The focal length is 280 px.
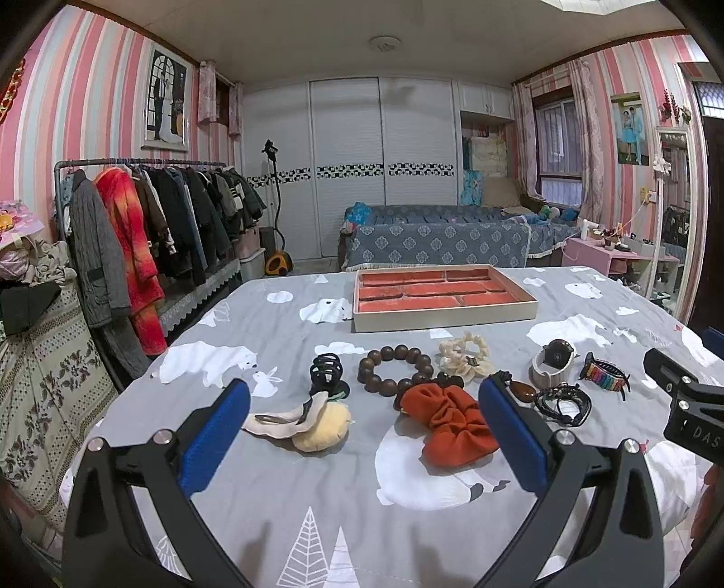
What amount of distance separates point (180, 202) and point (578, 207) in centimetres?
363.9

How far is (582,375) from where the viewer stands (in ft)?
0.883

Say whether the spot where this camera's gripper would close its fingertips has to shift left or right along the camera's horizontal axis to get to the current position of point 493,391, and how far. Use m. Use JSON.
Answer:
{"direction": "right", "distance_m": 0.050}

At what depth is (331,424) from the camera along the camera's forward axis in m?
0.229

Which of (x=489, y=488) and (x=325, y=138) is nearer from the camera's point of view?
(x=489, y=488)

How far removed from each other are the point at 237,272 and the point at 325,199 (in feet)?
5.292

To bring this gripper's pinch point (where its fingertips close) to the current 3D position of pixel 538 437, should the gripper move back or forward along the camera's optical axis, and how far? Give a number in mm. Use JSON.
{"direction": "back", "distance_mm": 68}

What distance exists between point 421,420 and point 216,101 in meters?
3.954

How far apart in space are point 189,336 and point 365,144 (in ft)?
11.648

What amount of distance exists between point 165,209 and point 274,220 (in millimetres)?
2235

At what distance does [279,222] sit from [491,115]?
11.208 ft

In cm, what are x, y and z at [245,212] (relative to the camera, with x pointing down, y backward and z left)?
(-80.9, -241.9, 111.6)

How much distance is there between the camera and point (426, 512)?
16.6cm

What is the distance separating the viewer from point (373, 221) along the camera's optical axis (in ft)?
9.414

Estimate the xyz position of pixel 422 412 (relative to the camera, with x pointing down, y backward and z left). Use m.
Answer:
(0.103, -0.231, -0.054)

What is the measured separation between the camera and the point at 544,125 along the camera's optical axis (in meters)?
2.667

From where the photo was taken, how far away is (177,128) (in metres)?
1.802

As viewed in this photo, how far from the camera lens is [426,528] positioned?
0.498ft

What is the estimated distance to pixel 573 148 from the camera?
2250 mm

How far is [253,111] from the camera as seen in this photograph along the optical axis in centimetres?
300.0

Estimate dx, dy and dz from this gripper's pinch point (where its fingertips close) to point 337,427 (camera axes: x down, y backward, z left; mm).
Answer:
(81, -98, 22)

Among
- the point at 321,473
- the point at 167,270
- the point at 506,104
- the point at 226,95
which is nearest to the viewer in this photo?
the point at 321,473

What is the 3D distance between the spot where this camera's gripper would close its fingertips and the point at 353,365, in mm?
245

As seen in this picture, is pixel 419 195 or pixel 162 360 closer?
pixel 162 360

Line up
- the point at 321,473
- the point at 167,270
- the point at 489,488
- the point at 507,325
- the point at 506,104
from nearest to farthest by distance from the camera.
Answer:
the point at 489,488 → the point at 321,473 → the point at 507,325 → the point at 167,270 → the point at 506,104

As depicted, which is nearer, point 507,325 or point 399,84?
point 507,325

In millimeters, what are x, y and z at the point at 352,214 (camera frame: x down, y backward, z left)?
(-902, -2949, 111)
